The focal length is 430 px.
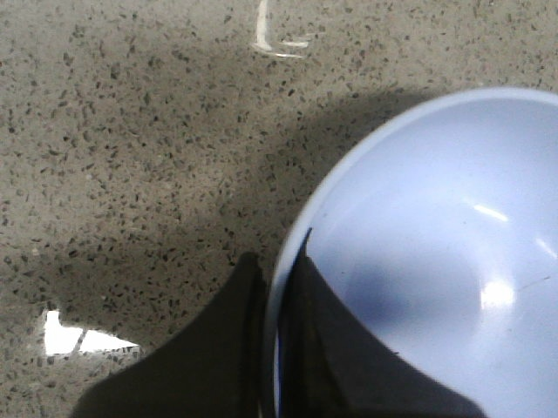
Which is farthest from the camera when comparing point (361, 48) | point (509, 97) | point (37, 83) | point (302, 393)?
point (361, 48)

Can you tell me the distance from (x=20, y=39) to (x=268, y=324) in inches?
5.02

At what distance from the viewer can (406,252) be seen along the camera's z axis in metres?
0.166

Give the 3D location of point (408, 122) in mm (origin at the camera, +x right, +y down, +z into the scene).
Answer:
(36, -19, 121)

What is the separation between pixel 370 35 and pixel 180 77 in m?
0.076

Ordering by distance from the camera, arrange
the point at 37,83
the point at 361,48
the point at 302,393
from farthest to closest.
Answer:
the point at 361,48, the point at 37,83, the point at 302,393

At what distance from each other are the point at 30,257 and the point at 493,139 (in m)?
0.160

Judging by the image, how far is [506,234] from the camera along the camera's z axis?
6.70 inches

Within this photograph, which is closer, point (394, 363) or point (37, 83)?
point (394, 363)

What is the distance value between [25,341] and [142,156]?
7.2 centimetres

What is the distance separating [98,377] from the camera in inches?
5.69

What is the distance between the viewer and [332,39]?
168mm

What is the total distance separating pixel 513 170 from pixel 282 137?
0.085 m

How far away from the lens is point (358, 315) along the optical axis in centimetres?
16.2

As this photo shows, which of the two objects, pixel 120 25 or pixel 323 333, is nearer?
pixel 323 333

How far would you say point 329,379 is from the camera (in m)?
0.067

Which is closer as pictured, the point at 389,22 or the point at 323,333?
the point at 323,333

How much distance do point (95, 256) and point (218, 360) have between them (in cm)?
9.5

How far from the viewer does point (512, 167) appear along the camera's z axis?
0.155 meters

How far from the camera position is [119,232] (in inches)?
5.86

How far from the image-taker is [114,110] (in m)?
0.152

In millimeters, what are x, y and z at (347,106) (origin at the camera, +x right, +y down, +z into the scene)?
(26, -32, 167)

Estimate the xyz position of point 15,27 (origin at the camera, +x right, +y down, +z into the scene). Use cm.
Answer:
(-9.1, -5.6, 14.8)
